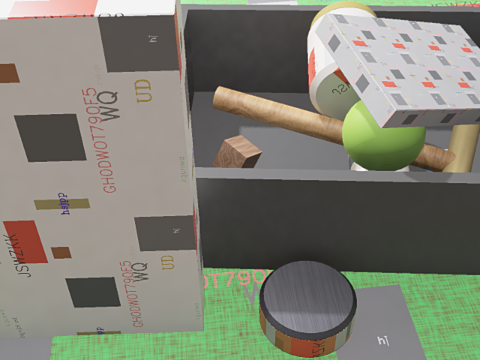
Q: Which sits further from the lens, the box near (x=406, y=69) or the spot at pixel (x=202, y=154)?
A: spot at pixel (x=202, y=154)
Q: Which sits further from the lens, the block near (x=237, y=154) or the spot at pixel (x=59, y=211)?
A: block near (x=237, y=154)
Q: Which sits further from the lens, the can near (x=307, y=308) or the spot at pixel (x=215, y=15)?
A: spot at pixel (x=215, y=15)
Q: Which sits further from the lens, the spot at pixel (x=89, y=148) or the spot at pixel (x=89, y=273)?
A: spot at pixel (x=89, y=273)
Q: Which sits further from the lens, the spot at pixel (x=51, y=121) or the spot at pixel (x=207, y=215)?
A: spot at pixel (x=207, y=215)
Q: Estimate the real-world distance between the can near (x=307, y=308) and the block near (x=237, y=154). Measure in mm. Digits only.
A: 160
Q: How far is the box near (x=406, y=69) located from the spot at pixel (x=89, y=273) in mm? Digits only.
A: 329
